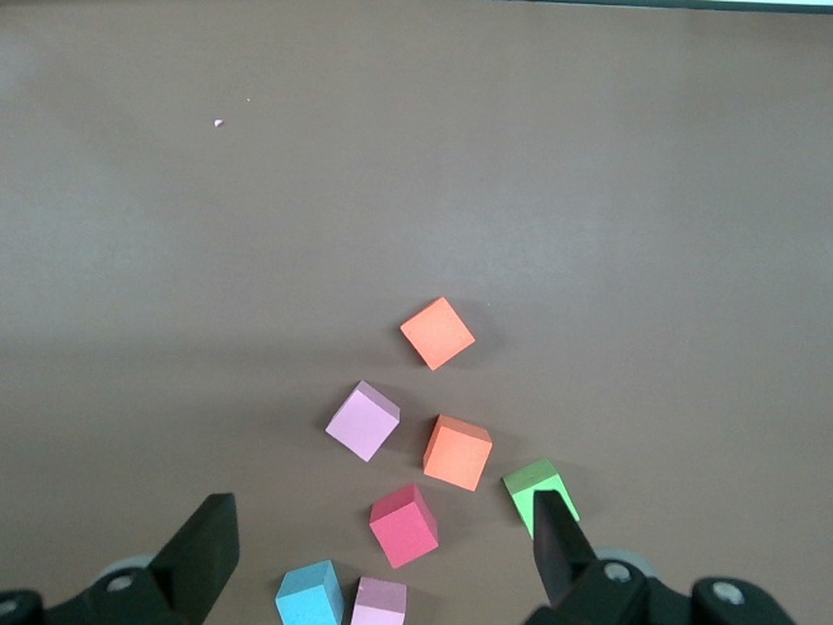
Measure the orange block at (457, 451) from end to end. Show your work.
Physical size ≈ 6.9 cm
Edge pixels: (447, 481), (468, 423)
Apparent size = √((468 − 447)² + (481 − 423)²) = 62 px
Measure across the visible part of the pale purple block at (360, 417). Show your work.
Physical size ≈ 5.9 cm
Edge pixels: (343, 405), (386, 437)
Apparent size = √((386 − 343)² + (437 − 405)²) = 54 px
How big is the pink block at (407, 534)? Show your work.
Physical size ≈ 7.9 cm
Edge pixels: (388, 495), (419, 557)
Apparent size = √((419 − 388)² + (557 − 495)²) = 69 px
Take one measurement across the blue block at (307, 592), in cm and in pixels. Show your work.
Physical size ≈ 7.3 cm
Edge pixels: (279, 592), (340, 592)
Apparent size = 340 − 279 = 61 px
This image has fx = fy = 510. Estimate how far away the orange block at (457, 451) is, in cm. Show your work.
Distance = focal length × physical size / apparent size = 510 × 6.9 / 62 = 56.8 cm
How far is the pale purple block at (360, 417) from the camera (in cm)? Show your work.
Distance = focal length × physical size / apparent size = 510 × 5.9 / 54 = 55.7 cm
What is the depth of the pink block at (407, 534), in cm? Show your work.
Distance = focal length × physical size / apparent size = 510 × 7.9 / 69 = 58.4 cm
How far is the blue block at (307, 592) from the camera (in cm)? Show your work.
Distance = focal length × physical size / apparent size = 510 × 7.3 / 61 = 61.0 cm
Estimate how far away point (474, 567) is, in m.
0.634
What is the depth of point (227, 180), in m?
0.608
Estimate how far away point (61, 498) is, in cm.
63.2
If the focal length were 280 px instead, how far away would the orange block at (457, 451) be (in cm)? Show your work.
Distance = focal length × physical size / apparent size = 280 × 6.9 / 62 = 31.2 cm
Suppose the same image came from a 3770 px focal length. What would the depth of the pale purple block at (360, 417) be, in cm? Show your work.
Distance = focal length × physical size / apparent size = 3770 × 5.9 / 54 = 411.9 cm
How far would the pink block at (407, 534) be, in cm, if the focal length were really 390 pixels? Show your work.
Distance = focal length × physical size / apparent size = 390 × 7.9 / 69 = 44.7 cm
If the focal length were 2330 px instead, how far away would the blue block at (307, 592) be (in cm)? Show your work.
Distance = focal length × physical size / apparent size = 2330 × 7.3 / 61 = 278.8 cm
